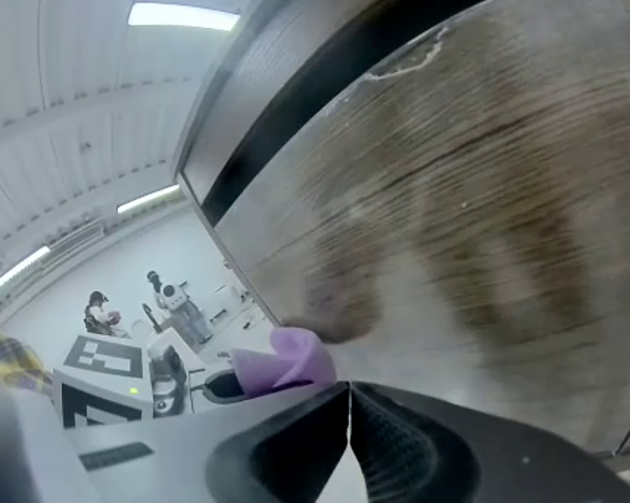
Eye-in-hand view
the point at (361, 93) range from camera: 109 millimetres.
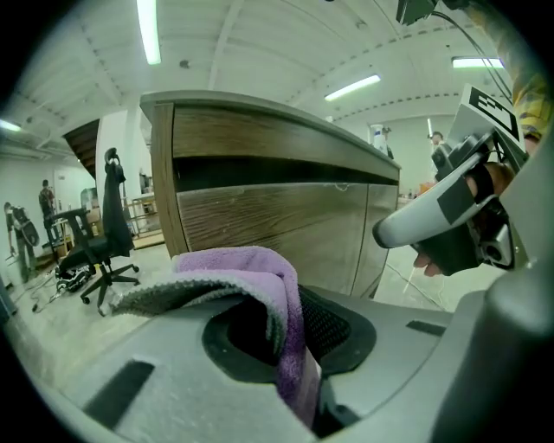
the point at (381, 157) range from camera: 311 millimetres.
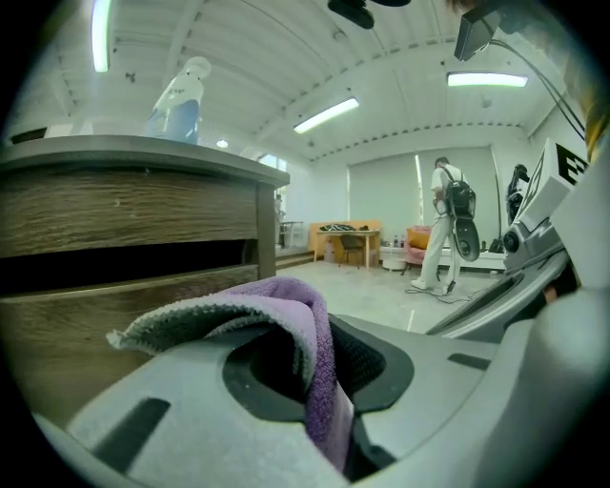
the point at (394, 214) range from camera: 3033 millimetres.
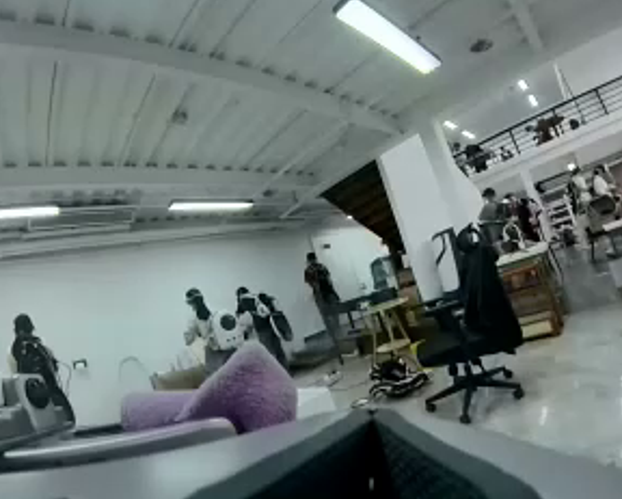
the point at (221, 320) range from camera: 3281 millimetres.
